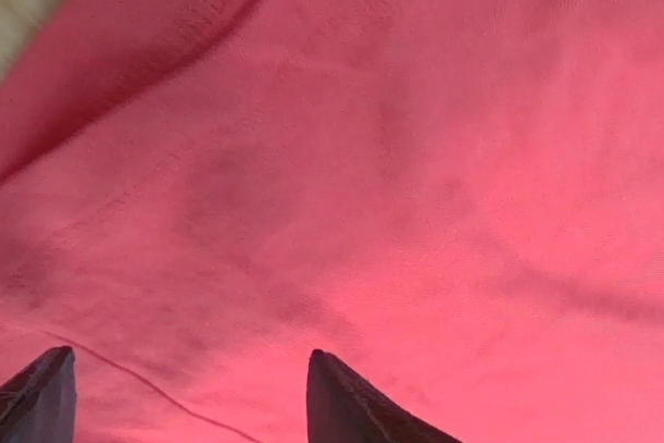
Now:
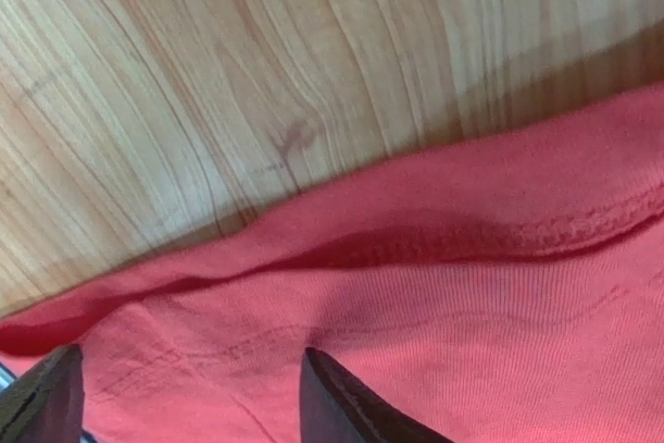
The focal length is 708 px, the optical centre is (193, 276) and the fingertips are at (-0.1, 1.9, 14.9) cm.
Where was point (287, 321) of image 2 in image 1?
[46, 228]
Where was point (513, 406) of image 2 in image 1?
[284, 227]
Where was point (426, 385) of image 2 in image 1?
[200, 238]
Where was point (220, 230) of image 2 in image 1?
out of view
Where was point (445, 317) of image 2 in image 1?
[166, 158]
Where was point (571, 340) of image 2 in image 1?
[280, 133]
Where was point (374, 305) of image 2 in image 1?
[103, 174]
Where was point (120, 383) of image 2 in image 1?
out of view
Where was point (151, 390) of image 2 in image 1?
out of view
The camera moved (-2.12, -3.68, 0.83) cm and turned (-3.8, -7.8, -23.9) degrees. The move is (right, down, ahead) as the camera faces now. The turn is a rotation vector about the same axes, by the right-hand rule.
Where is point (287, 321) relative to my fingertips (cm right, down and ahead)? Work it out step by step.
Match in image 1: (46, 228)
Lens distortion: small
With the camera's turn undone = (46, 228) rotated by (3.8, 7.8, 23.9) degrees = (182, 147)
Disparity in y = 147 - 321 = -174 px
Pixels from centre = 147 - 276 = -129 px
Depth = (focal length × move down - pixels from centre × move ahead) / disparity = (708 × (-3.68) - (-129) × 0.83) / (-174) = (-2605.44 - (-107.07)) / (-174) = -2498.37 / (-174) = 14.4 cm
Right of the camera = (x - centre x) × depth / focal length = (287 - 193) × 14.4 / 708 = 1.9 cm
Down from the camera = (y - centre y) × depth / focal length = (321 - 276) × 14.4 / 708 = 0.9 cm
From the fingertips = (right, down, depth) - fingertips = (1.9, 0.9, 14.4) - (-0.1, 1.9, 14.9) = (2.0, -1.0, -0.5) cm
Between the fingers? maybe
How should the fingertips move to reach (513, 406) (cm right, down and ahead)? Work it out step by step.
Match in image 1: (284, 227)
Lens distortion: small
With the camera's turn undone = (284, 227) rotated by (3.8, 7.8, 23.9) degrees = (405, 242)
Disparity in y = 242 - 406 = -164 px
Pixels from centre = 242 - 276 = -34 px
Depth = (focal length × move down - pixels from centre × move ahead) / disparity = (708 × (-3.68) - (-34) × 0.83) / (-164) = (-2605.44 - (-28.22)) / (-164) = -2577.22 / (-164) = 15.7 cm
Right of the camera = (x - centre x) × depth / focal length = (513 - 193) × 15.7 / 708 = 7.1 cm
Down from the camera = (y - centre y) × depth / focal length = (406 - 276) × 15.7 / 708 = 2.9 cm
From the fingertips = (right, down, depth) - fingertips = (7.1, 2.9, 15.7) - (-0.1, 1.9, 14.9) = (7.2, 1.0, 0.8) cm
Between the fingers? no
